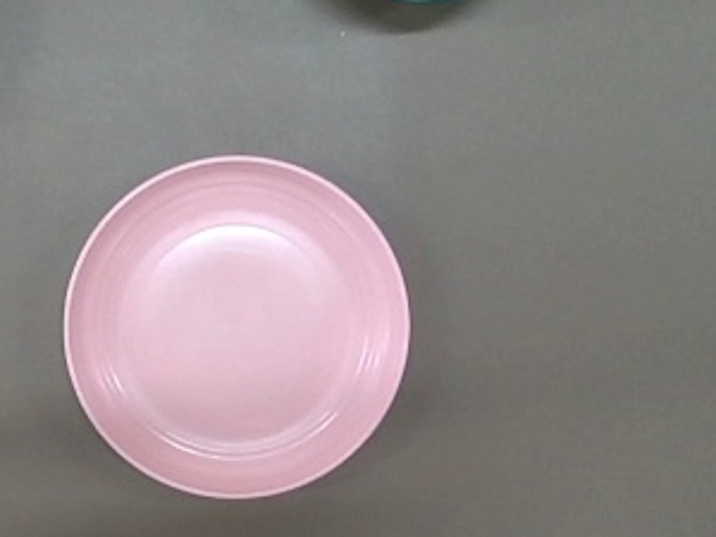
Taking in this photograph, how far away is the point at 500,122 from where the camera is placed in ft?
1.88

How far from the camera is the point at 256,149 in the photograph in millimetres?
549

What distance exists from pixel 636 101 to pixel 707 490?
0.801ft

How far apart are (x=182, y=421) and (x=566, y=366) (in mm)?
236

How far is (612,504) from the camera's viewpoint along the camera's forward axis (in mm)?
598

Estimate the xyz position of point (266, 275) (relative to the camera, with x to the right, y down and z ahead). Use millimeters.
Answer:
(-55, 5, 550)

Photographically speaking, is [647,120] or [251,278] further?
[647,120]

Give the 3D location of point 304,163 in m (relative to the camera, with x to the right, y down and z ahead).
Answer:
(-0.033, -0.061, 0.555)

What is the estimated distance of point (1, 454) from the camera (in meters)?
0.53

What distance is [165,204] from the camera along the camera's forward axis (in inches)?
20.69

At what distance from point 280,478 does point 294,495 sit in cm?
2.7

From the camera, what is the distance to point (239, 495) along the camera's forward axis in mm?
536

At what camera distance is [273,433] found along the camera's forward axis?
0.55 m

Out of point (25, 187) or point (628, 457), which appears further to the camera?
point (628, 457)

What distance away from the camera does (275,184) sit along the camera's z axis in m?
0.54

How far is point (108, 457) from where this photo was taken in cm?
54.3

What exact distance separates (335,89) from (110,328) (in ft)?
0.63

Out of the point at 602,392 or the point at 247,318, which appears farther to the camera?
the point at 602,392

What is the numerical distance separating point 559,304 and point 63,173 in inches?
12.10

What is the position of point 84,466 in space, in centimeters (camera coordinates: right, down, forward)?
(-16.6, 12.1, 54.1)

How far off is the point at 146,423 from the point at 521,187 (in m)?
0.26
